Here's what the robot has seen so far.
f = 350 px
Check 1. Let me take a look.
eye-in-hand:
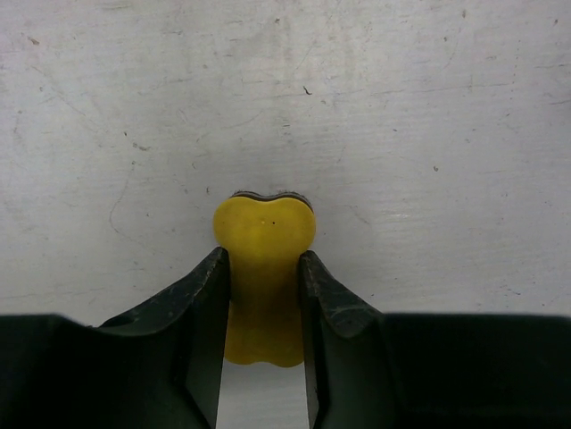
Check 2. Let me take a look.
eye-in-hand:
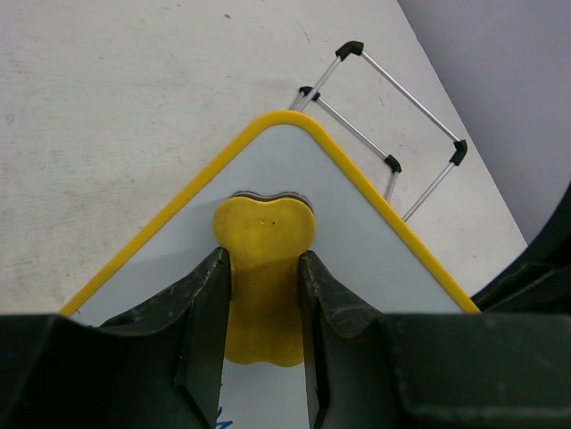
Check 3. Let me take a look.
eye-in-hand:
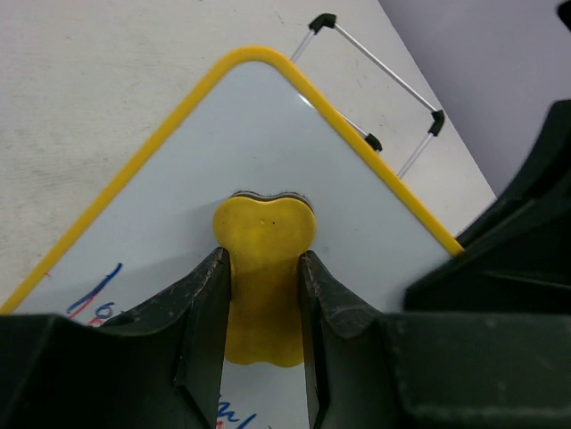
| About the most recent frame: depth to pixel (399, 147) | 46.8 cm |
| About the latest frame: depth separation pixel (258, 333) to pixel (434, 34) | 47.3 cm |
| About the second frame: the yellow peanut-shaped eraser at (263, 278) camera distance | 13.7 cm |
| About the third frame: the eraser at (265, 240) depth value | 13.4 cm |
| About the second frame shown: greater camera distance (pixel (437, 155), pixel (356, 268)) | Pixel (437, 155) |
